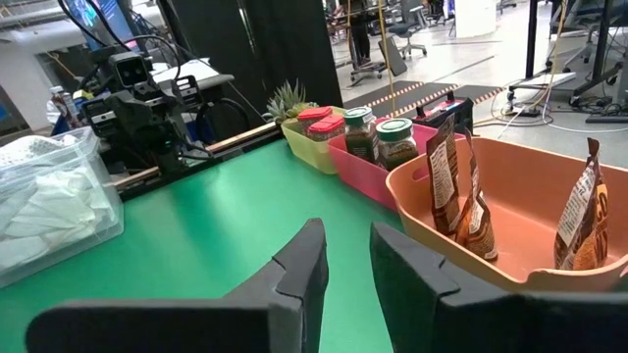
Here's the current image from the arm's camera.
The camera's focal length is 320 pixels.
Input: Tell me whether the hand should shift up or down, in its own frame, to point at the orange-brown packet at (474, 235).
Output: down
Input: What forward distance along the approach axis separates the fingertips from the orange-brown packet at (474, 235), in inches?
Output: 6.2
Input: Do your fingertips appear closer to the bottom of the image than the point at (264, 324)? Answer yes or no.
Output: no
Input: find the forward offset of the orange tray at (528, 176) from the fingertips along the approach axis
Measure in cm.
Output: 22.3
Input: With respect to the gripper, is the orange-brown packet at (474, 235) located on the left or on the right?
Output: right
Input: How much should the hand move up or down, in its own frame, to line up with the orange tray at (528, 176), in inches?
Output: down: 2.4
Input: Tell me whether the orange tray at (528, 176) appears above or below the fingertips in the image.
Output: above
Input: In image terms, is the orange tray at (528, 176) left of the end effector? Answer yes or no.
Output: no
